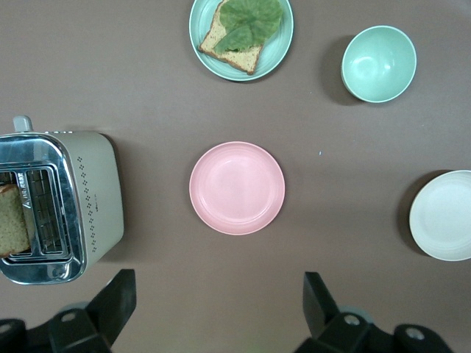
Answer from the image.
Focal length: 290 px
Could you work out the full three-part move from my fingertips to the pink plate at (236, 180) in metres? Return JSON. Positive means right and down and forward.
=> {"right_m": 0.007, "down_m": -0.021, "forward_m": 0.448}
